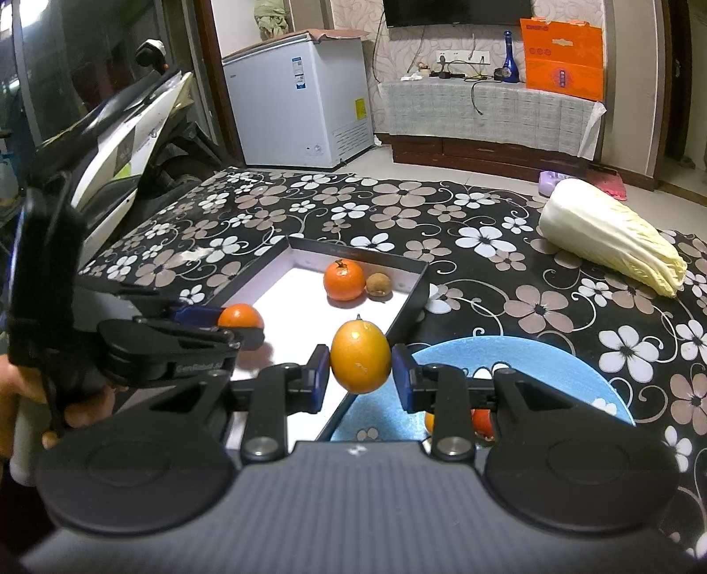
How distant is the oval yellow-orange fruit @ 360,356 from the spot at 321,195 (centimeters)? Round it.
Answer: 46
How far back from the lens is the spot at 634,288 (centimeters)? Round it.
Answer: 28
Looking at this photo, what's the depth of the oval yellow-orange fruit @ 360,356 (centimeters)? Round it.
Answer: 14
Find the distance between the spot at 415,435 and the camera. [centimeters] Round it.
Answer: 21
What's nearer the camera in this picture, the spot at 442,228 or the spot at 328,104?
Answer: spot at 442,228
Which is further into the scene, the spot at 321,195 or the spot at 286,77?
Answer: spot at 286,77
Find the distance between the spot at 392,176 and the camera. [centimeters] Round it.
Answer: 180
